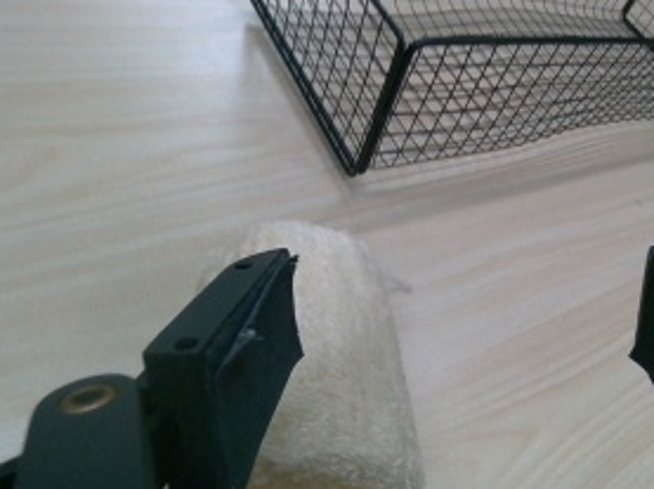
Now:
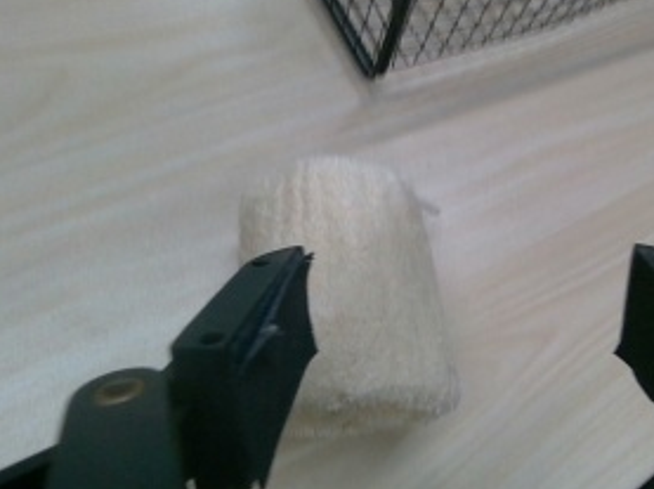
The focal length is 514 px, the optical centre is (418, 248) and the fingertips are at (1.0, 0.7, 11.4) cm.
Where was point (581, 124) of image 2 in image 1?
[551, 227]
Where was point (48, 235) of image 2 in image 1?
[0, 302]
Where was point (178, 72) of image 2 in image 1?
[165, 159]
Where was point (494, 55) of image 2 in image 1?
[466, 164]
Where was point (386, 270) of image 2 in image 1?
[352, 331]
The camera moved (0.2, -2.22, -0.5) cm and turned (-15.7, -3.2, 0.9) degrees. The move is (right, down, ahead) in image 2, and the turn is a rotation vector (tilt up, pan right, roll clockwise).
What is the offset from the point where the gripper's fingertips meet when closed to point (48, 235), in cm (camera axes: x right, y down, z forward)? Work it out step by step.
Same point in image 1: (0, 302)
Lens distortion: small
Corrected for the turn = (0, 302) rotated by (15.7, 3.2, -0.9) degrees = (43, 167)
Parallax in y = 167 - 235 = -68 px
Pixels from centre = 167 - 248 = -81 px
Depth = (focal length * move down - pixels from centre * move ahead) / parallax = (514 * (-2.22) - (-81) * (-0.5)) / (-68) = (-1141.08 - 40.5) / (-68) = -1181.58 / (-68) = 17.4 cm
Right of the camera: about -12.7 cm
Down from the camera: about -0.5 cm
Offset = (right, down, depth) - fingertips = (-12.7, -0.5, 17.4) - (1.0, 0.7, 11.4) = (-13.7, -1.2, 6.0) cm
Would the fingertips close on that exact spot? no
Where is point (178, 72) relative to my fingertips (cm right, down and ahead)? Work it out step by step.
Same point in image 1: (165, 159)
Lens distortion: small
Corrected for the turn = (165, 159) rotated by (15.7, 3.2, -0.9) degrees = (177, 12)
Parallax in y = 12 - 72 = -60 px
Pixels from centre = 12 - 248 = -236 px
Depth = (focal length * move down - pixels from centre * move ahead) / parallax = (514 * (-2.22) - (-236) * (-0.5)) / (-60) = (-1141.08 - 118) / (-60) = -1259.08 / (-60) = 21.0 cm
Right of the camera = (x - centre x) * depth / focal length = (178 - 418) * 21.0 / 514 = -9.8 cm
Down from the camera = (y - centre y) * depth / focal length = (72 - 248) * 21.0 / 514 = -7.2 cm
Offset = (right, down, depth) - fingertips = (-9.8, -7.2, 21.0) - (1.0, 0.7, 11.4) = (-10.8, -7.9, 9.6) cm
Would the fingertips close on that exact spot? no
